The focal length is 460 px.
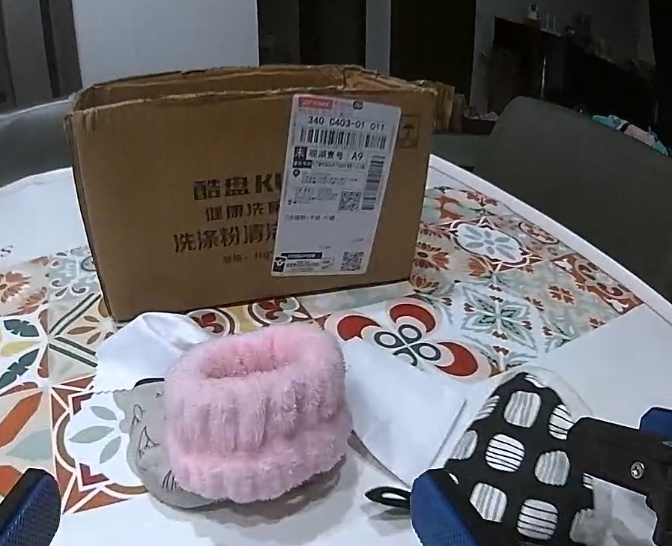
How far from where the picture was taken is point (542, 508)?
0.162 m

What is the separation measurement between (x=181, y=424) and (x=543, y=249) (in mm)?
424

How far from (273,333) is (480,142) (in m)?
2.649

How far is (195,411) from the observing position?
150mm

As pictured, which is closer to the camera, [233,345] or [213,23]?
[233,345]

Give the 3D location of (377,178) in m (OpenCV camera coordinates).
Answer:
(0.029, -0.063, 0.306)

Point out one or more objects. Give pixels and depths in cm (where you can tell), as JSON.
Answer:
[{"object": "black-and-white patterned pouch", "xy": [522, 470], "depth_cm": 17.8}, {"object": "grey cloth", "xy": [159, 452]}, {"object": "white cloth", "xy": [398, 414], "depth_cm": 23.9}, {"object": "cardboard box", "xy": [249, 189], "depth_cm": 27.6}, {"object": "pink fluffy band", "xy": [260, 418]}]

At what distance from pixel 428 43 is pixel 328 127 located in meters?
2.685

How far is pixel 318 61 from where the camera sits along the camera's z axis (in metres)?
3.300

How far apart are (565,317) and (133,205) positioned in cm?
33.5

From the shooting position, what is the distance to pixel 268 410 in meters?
0.154

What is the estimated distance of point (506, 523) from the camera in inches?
6.47

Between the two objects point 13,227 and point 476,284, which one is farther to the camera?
point 13,227

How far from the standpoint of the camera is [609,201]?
0.517 m

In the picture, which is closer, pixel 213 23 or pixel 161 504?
pixel 161 504

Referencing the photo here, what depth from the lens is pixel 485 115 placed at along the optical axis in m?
2.686

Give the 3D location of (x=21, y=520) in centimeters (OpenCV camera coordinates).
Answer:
(-6.4, 5.0, 6.9)

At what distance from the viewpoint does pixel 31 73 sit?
1188 millimetres
